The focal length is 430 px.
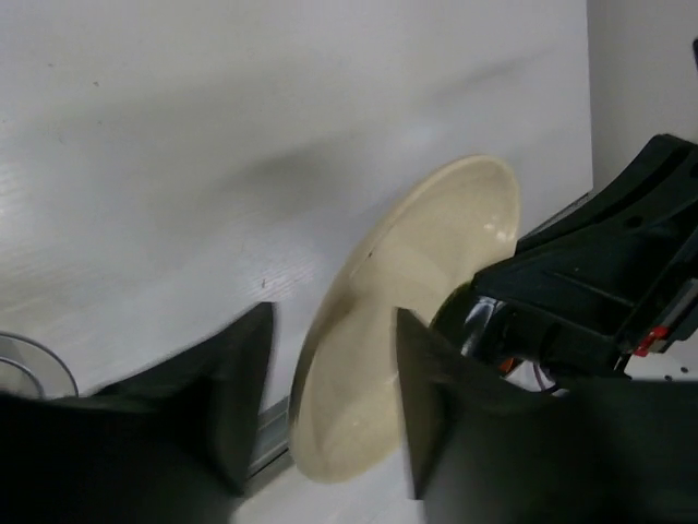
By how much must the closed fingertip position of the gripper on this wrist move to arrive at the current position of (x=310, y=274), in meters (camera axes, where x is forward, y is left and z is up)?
(0.232, 0.028, 0.009)

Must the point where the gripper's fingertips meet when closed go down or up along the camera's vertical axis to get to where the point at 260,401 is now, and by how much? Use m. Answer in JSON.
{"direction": "down", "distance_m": 0.025}

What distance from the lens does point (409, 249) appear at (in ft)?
0.61

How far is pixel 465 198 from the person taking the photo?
196 mm

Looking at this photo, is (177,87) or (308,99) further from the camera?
(308,99)

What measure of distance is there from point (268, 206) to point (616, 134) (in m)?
0.57

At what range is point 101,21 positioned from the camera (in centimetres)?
26.0

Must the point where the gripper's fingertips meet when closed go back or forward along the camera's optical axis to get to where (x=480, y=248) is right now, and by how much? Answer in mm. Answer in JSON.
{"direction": "forward", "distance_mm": 71}

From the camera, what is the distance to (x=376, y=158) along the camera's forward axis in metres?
0.40

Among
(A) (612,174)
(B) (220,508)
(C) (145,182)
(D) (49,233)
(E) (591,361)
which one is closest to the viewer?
(B) (220,508)

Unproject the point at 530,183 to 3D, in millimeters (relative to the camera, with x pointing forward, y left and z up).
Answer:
(552, -235, 106)

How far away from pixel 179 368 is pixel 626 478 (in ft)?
0.26

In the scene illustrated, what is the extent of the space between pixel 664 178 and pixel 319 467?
0.21 metres

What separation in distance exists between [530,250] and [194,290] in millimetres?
235

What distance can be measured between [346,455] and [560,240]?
15.2 centimetres

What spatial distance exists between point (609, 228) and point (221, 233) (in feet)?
0.84

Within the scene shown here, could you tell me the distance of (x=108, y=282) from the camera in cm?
28.7

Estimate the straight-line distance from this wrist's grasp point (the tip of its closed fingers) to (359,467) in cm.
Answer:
9.6

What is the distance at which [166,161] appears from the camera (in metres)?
0.29

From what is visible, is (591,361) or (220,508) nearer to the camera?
(220,508)

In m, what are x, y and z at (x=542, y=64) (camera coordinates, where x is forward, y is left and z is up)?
(0.524, -0.239, 0.248)

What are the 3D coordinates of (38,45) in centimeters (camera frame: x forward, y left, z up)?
(24.4, 17.9, 12.7)

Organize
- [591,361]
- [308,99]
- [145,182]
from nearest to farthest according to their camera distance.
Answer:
[145,182] → [308,99] → [591,361]

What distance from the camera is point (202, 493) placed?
0.265ft

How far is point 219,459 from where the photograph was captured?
0.297 feet

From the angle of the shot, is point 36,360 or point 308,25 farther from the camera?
point 308,25

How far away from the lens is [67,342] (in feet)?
0.92
